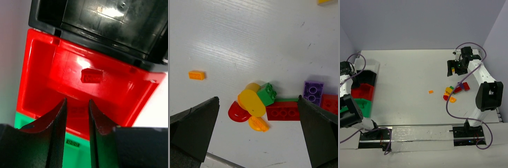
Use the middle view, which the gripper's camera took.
- For alignment with the small red brick at (332, 104), would you move the gripper left or right?
- Right
- If you want to line up with the purple brick at (313, 92), is it a left or a right move?
- Right
- 15 centimeters forward along the gripper axis — would that still leave it short of the green brick at (267, 93)? (Y/N)
- N
- The purple brick at (313, 92): still ahead of the fingertips after they advance 9 centimeters in the direction they face? (Y/N)
- N
- Relative to the gripper, how far over to the left or right is the long red brick at (283, 111)?
- 4.4 centimeters to the right
- For alignment with the green brick at (267, 93), is a left correction of the hand required? (Y/N)
- N
